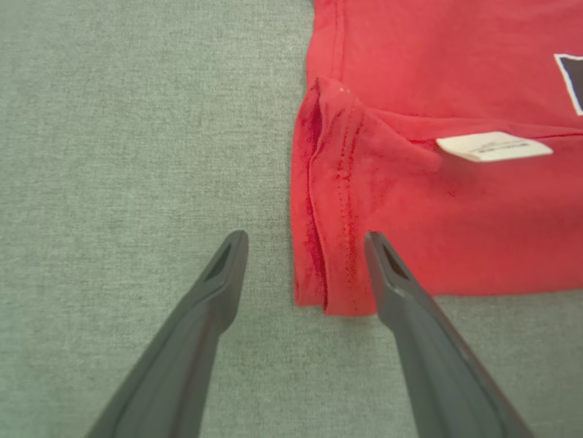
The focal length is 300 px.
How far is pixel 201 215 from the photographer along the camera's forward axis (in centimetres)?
12.2

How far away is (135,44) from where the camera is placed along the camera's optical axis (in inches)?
6.00

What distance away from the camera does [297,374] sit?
106 mm

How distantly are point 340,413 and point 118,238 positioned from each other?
4.33 inches

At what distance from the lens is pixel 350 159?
13.1 cm

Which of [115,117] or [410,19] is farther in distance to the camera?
[410,19]

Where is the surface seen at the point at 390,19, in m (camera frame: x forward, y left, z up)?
(0.166, -0.056, 0.113)

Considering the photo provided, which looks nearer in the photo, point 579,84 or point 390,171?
point 390,171

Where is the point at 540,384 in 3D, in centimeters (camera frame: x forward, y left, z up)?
(10.8, -10.0, -6.6)

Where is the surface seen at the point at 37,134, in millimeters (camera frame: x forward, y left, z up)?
(132, 115, 39)

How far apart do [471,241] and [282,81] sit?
11.6 cm

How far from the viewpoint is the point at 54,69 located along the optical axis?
0.146 metres

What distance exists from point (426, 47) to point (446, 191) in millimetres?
89

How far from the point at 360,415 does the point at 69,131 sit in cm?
17.1

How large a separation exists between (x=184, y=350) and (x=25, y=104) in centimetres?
15.2

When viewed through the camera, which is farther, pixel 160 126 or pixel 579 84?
pixel 579 84

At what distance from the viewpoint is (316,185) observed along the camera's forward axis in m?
0.127

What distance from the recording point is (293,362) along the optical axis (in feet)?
0.353

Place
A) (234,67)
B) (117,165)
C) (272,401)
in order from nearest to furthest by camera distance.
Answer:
1. (272,401)
2. (117,165)
3. (234,67)

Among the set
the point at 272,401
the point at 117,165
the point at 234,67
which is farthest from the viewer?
the point at 234,67

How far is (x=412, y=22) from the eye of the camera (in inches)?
6.54

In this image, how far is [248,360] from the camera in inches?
4.23

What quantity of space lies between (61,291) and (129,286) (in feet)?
0.088
